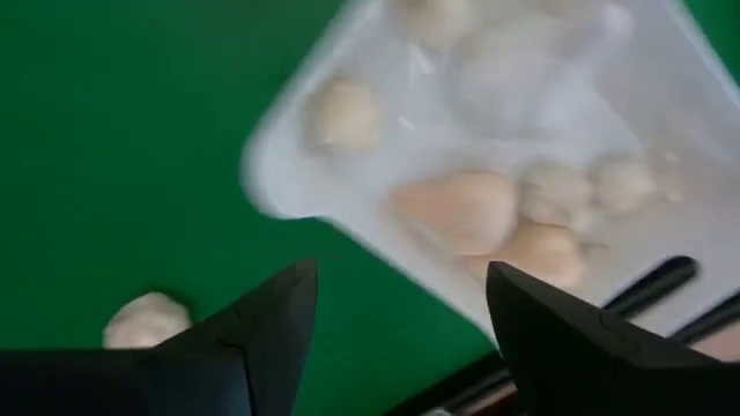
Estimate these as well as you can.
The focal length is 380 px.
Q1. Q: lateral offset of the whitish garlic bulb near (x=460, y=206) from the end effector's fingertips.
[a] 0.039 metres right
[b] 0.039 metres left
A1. a

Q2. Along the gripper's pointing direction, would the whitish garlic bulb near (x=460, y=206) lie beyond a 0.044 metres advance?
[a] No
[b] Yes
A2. b

